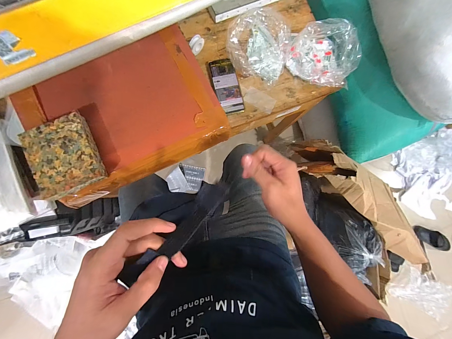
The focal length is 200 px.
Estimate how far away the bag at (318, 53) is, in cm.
59.4
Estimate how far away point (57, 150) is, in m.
0.376
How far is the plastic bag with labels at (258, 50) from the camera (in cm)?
59.0
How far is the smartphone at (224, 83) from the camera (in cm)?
59.2
